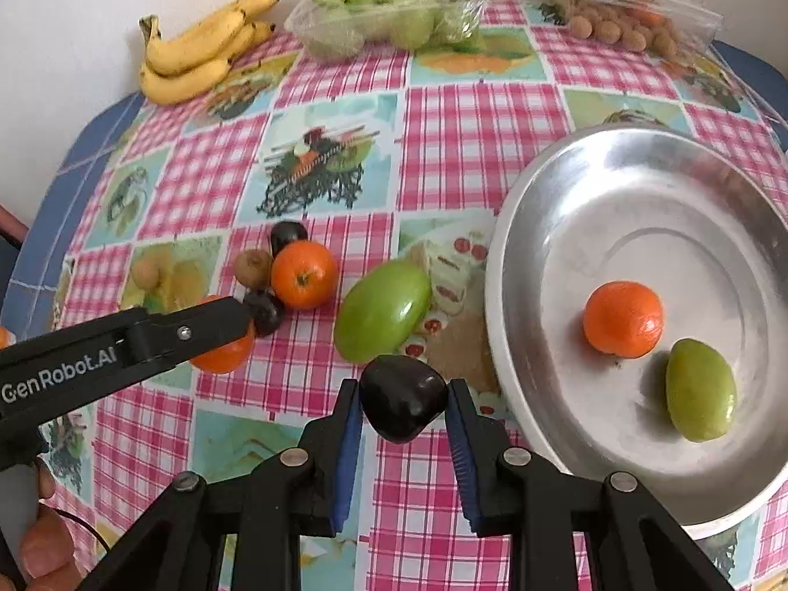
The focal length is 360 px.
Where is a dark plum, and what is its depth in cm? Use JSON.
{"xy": [403, 404], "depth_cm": 10.4}
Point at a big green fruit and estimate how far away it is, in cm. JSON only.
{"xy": [383, 309], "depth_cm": 16.4}
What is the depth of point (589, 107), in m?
0.22
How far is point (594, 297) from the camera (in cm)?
15.3
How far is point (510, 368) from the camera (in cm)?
14.2
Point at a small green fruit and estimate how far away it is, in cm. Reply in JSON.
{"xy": [699, 391], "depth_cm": 11.9}
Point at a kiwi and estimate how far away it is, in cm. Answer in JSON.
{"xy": [253, 268], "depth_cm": 20.0}
